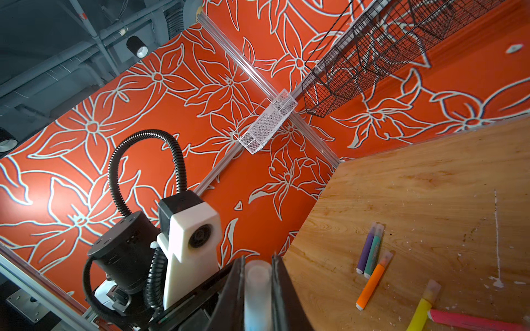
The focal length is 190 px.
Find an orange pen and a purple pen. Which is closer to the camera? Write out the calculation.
Orange pen: pixel (372, 283), depth ≈ 39.8 cm
Purple pen: pixel (363, 259), depth ≈ 45.3 cm
Comparison: 39.8 < 45.3
Closer to the camera: orange pen
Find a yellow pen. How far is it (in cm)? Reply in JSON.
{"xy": [433, 288], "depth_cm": 31.7}
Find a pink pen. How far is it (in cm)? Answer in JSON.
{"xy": [468, 322], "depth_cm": 26.4}
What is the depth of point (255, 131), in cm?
70.2
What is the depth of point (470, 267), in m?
0.306
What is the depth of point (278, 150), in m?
0.891
